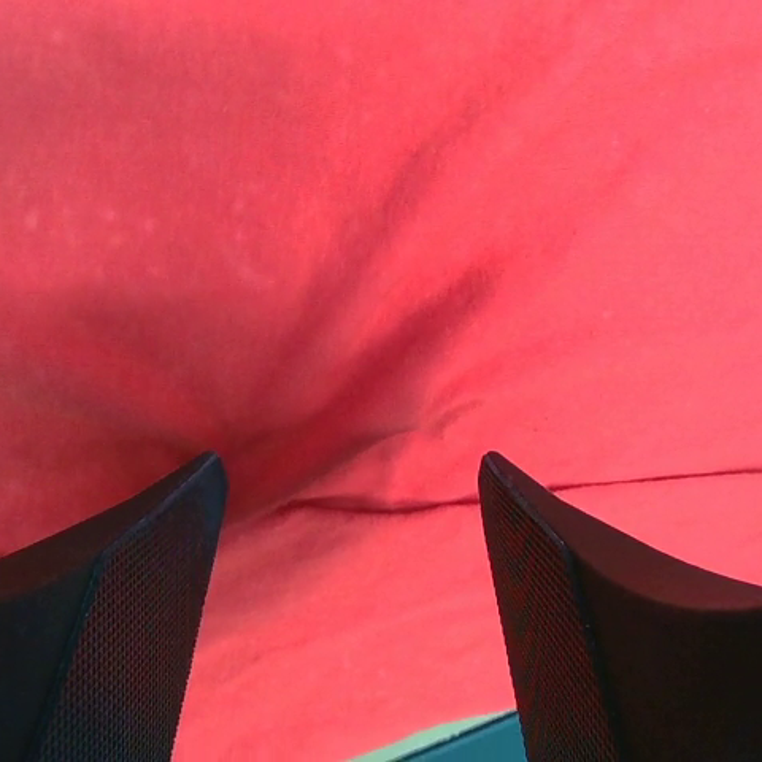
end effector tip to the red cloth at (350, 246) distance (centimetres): 5.2
